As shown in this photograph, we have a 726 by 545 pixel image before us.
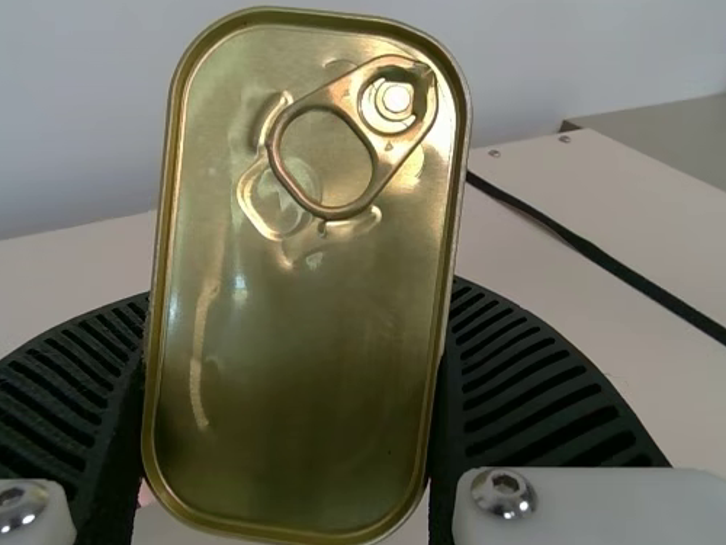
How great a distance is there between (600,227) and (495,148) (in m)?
0.181

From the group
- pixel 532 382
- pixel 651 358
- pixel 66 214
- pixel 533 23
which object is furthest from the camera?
pixel 533 23

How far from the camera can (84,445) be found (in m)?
0.083

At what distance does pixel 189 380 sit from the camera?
0.098 m

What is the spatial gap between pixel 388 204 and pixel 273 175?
0.066 ft

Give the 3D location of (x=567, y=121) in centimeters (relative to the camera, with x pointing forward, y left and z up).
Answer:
(85.4, -30.1, 22.4)

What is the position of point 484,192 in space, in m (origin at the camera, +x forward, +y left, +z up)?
(0.594, -0.125, 0.083)

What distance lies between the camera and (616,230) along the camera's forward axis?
57.3 cm

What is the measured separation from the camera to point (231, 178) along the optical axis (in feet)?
0.316

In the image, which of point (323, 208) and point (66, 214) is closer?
point (323, 208)

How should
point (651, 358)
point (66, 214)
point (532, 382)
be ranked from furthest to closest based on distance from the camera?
point (66, 214) → point (651, 358) → point (532, 382)

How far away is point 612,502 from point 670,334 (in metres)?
0.430

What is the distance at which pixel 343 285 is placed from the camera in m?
0.098

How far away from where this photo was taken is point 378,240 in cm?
9.8

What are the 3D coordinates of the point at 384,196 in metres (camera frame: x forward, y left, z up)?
(0.097, -0.003, 0.013)

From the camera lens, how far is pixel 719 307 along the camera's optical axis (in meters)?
0.485

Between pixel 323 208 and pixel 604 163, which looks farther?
pixel 604 163

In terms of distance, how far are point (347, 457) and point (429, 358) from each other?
0.022 metres

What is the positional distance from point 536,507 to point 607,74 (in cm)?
92.1

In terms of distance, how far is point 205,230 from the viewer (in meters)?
0.097

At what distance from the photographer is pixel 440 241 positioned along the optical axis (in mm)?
98

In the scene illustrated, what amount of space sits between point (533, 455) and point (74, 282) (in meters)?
0.370

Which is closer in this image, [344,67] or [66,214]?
[344,67]
